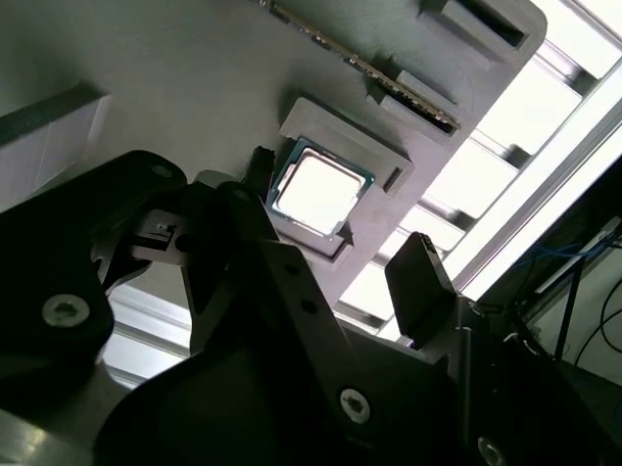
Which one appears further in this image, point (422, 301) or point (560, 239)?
point (560, 239)

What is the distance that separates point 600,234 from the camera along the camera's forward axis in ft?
3.08

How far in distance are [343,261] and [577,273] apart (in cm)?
109.3

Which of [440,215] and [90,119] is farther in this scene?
[440,215]

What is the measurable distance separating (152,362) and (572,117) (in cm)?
27.1

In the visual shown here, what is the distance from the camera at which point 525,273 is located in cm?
128.3

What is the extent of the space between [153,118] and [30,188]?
0.184 ft

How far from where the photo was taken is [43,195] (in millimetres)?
80

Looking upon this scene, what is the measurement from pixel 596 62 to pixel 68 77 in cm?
22.2

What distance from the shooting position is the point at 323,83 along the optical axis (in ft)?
0.55

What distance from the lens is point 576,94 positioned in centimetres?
17.8

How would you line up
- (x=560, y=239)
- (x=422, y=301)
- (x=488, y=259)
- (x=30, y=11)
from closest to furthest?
(x=422, y=301) < (x=30, y=11) < (x=488, y=259) < (x=560, y=239)

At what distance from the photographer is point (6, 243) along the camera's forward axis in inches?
2.62

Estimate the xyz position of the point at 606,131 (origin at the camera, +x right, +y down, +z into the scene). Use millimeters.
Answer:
(138, -47, 187)

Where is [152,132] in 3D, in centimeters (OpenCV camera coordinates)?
(-6.9, -4.4, 17.6)

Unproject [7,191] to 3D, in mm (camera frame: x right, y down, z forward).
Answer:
(-96, -13, 126)

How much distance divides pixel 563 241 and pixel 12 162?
4.552ft

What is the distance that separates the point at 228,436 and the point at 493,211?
0.19m

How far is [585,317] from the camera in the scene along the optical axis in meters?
1.22

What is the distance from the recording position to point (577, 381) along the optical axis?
4.596 feet

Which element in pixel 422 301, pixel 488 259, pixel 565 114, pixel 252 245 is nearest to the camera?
pixel 252 245

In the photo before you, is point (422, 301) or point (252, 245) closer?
point (252, 245)

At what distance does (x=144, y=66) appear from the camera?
0.533 ft
